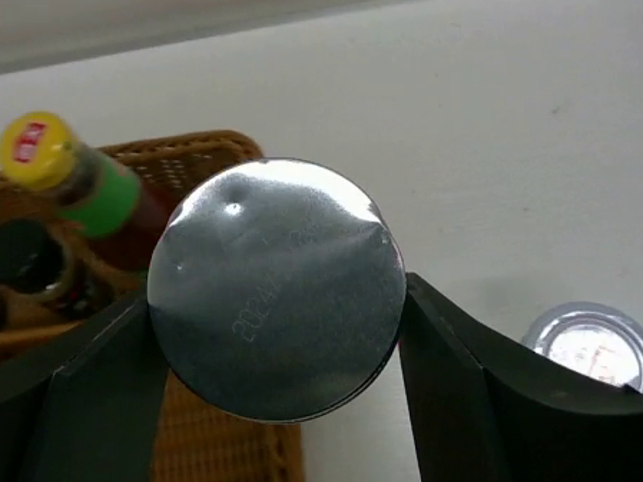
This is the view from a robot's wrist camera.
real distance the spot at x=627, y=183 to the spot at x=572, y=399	0.385 m
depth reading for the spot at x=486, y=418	0.078 m
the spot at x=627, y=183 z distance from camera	0.401 m
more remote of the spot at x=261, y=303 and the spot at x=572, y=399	the spot at x=261, y=303
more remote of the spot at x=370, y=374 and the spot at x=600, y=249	the spot at x=600, y=249
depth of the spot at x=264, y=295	0.121 m
